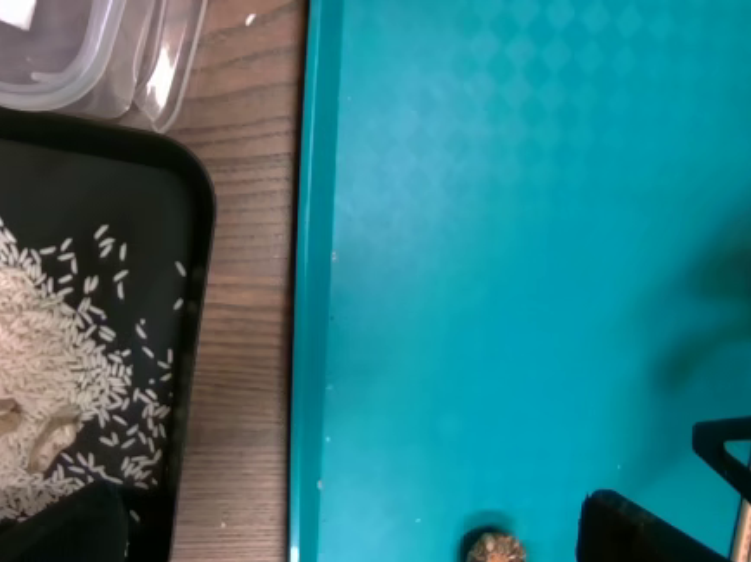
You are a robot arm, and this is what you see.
How far in the gripper's pointing direction does the black tray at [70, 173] lie beyond the fingertips?
A: 28.2 cm B: 50.7 cm C: 15.7 cm
Answer: C
What planar nudge makes the fingers point straight at the black tray?
A: right 11.5 cm and down 2.3 cm B: left 11.5 cm and up 2.3 cm C: left 11.5 cm and down 2.3 cm D: right 11.5 cm and up 2.3 cm
Answer: B
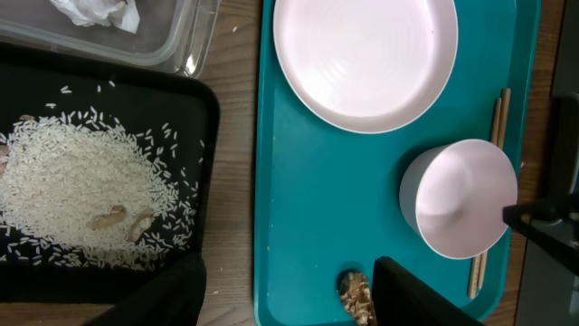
How far in the gripper's pointing direction does the black tray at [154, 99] lie beyond the fingertips?
A: 18.3 cm B: 70.8 cm C: 36.0 cm
Answer: A
What planar nudge makes the fingers point straight at the black tray?
A: left 11.8 cm and up 1.1 cm B: right 11.8 cm and up 1.1 cm
Answer: A
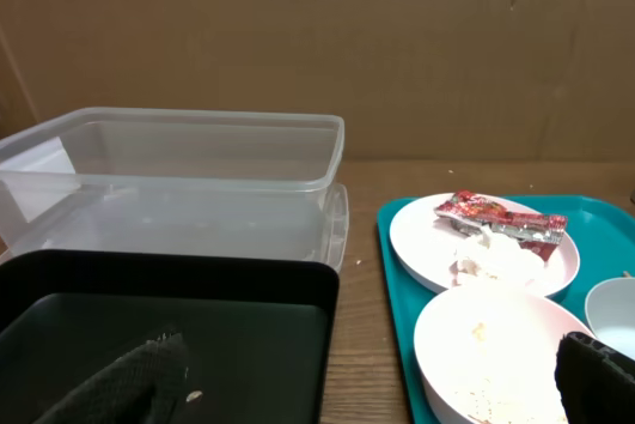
How far in the gripper's pointing direction does the black tray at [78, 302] lie beyond the fingertips?
A: 81.0 cm B: 18.5 cm C: 8.8 cm D: 38.7 cm
Answer: B
